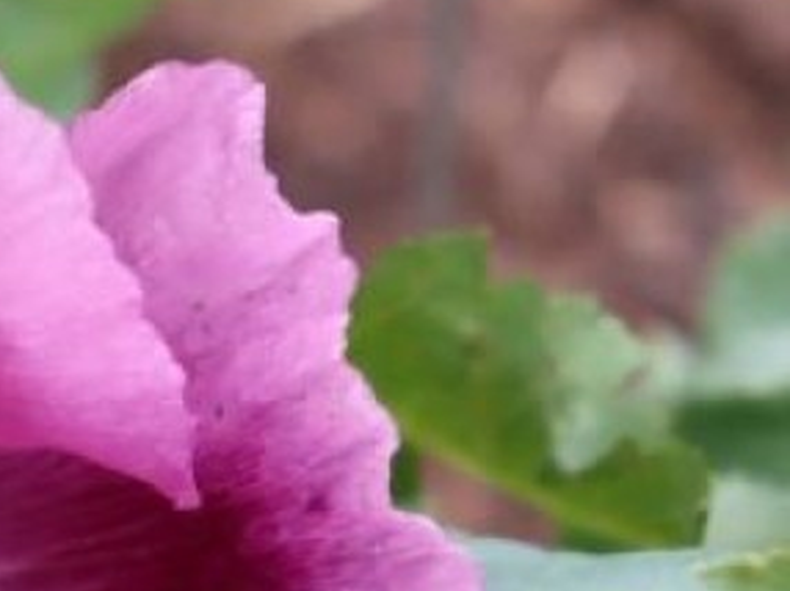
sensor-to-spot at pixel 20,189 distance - 0.30 metres
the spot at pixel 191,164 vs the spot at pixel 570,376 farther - The spot at pixel 570,376
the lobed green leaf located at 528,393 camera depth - 0.35 metres
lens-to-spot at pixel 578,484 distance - 0.36 metres
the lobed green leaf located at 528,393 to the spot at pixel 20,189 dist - 0.07 metres
